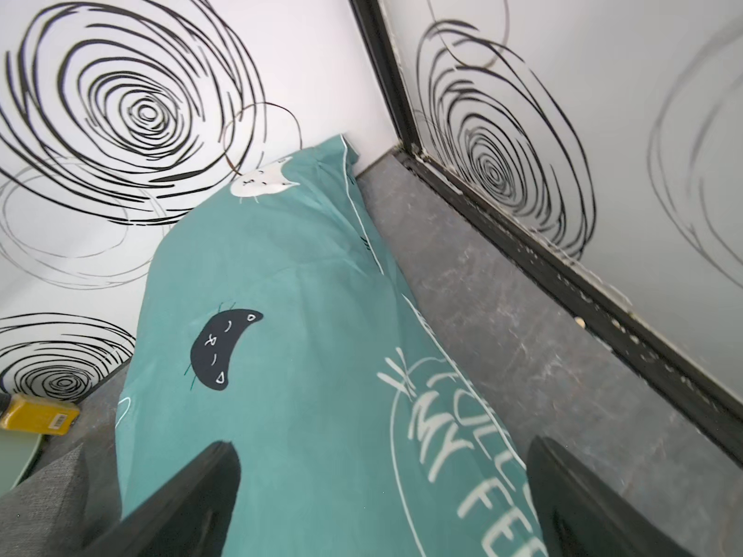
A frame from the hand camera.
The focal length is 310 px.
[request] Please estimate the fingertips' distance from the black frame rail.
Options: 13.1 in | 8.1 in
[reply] 13.1 in
